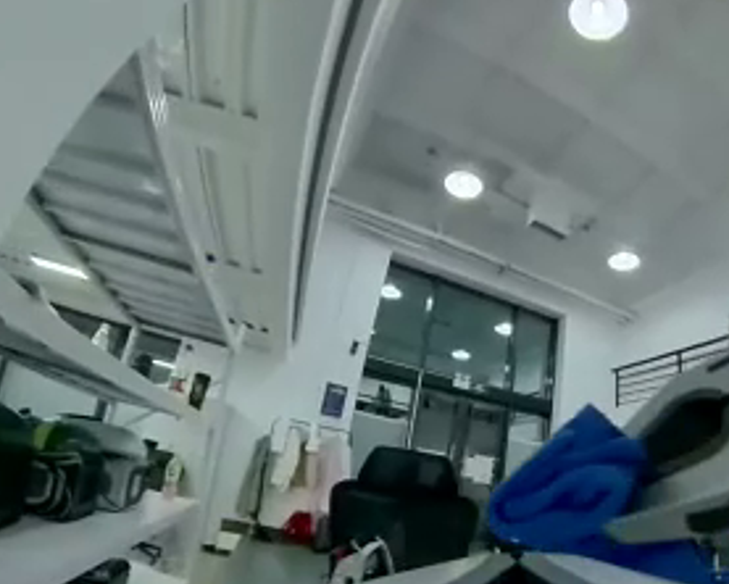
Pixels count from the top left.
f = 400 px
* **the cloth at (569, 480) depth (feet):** 0.5
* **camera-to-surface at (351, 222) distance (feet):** 20.9
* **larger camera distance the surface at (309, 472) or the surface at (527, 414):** surface at (527, 414)
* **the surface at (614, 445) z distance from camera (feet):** 0.5
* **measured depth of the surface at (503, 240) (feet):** 21.7
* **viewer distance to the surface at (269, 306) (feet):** 13.3
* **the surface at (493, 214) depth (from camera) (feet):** 21.0
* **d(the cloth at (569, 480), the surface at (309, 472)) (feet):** 17.0
